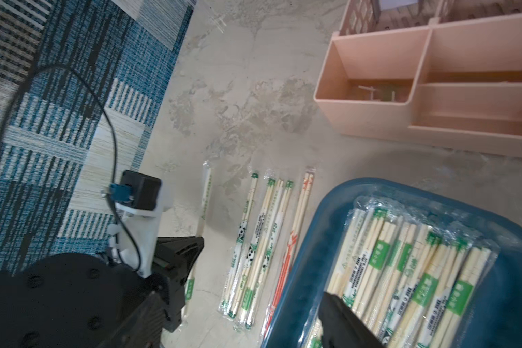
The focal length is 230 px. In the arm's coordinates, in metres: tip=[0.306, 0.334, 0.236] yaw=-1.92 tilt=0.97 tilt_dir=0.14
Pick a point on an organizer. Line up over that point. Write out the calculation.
Organizer: pixel (449, 74)
Spot straight below the gripper: (347, 291)
Error right in the image ~ 0.125 m
Error up in the image ~ 0.185 m
Image right, in the arm's axes = (cos(yaw), sin(yaw)) = (cos(-1.92), sin(-1.92)) = (-0.342, -0.940)
Image up, in the arm's axes = (-sin(yaw), cos(yaw)) = (0.940, -0.342)
Move = error right * image right + error up * image up = 0.125 * (-0.342, -0.940) + 0.185 * (0.940, -0.342) = (0.131, -0.181) m
New position = tip + move = (0.306, 0.334) + (0.131, -0.181) = (0.437, 0.153) m
Length of the move = sqrt(0.131**2 + (-0.181)**2) = 0.223 m
Lined up before the move (within 0.02 m)? 0.223 >= 0.02, so no
